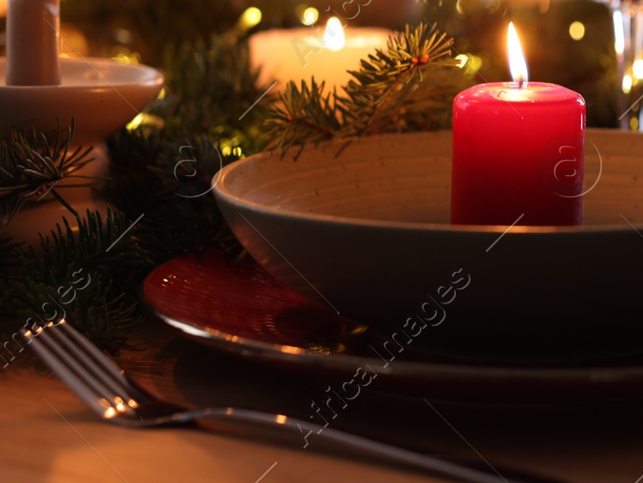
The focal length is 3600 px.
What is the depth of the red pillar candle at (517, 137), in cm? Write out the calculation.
Opposite edges: (512, 24), (512, 226)
Physical size ~ 7.8 cm
Apparent size = 226 - 24 = 202 px
Depth = focal length * physical size / apparent size = 3600 * 7.8 / 202 = 139.0 cm
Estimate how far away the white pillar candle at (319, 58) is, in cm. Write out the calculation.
Opposite edges: (248, 42), (385, 45)
Physical size ~ 5.8 cm
Apparent size = sqrt((385 - 248)**2 + (45 - 42)**2) = 137 px
Depth = focal length * physical size / apparent size = 3600 * 5.8 / 137 = 152.4 cm
